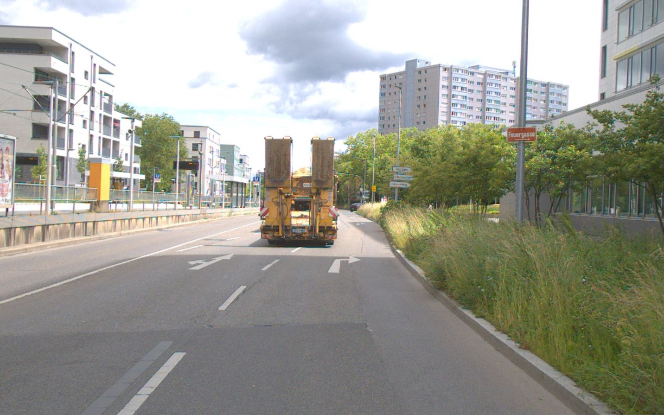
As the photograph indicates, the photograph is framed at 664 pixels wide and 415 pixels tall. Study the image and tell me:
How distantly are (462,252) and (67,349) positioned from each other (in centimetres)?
700

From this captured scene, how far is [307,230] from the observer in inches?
965

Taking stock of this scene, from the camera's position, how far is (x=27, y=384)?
6167 mm

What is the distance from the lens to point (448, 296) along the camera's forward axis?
11532mm

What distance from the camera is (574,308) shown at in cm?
721

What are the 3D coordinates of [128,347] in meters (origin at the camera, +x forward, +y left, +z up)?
(7.81, 2.12, -1.39)

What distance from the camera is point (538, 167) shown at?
22172mm

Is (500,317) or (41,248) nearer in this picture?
(500,317)

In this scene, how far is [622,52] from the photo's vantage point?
169ft

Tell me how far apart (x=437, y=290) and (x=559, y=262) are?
2.86 meters

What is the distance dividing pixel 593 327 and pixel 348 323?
359cm

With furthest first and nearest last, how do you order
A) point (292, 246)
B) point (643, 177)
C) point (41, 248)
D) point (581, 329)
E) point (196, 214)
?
point (196, 214)
point (292, 246)
point (41, 248)
point (643, 177)
point (581, 329)

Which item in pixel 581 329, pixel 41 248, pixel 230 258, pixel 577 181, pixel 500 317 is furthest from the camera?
pixel 577 181

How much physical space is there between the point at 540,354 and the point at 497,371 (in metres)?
0.56

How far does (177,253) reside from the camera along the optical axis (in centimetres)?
2107

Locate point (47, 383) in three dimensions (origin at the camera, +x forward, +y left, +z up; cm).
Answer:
(623, 235, -138)

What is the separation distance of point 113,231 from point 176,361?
79.0ft

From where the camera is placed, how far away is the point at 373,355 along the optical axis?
760 cm

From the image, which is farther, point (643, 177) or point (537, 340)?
point (643, 177)

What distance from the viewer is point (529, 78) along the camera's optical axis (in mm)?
12768

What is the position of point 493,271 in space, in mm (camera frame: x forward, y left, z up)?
(9996, -2150, -817)

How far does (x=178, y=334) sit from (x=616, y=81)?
49.9 metres

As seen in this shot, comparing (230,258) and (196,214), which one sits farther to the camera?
(196,214)
